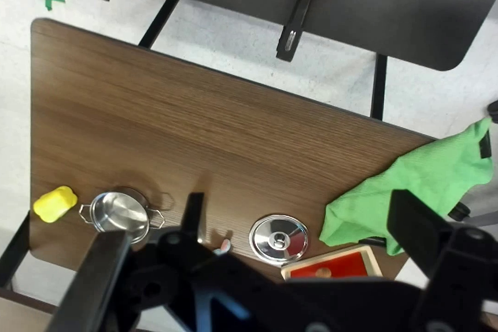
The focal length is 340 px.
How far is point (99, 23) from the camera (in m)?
1.217
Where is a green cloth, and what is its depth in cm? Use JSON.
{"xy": [437, 171], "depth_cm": 45.3}
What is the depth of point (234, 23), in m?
1.140
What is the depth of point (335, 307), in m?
0.085
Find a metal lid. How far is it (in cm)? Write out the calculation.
Location: (279, 236)
Edge pixels: (249, 239), (307, 239)
Apparent size = 307 - 249 = 58 px
Real size ~ 9.5 cm
Distance = focal length * real size / apparent size = 340 * 9.5 / 58 = 55.7 cm
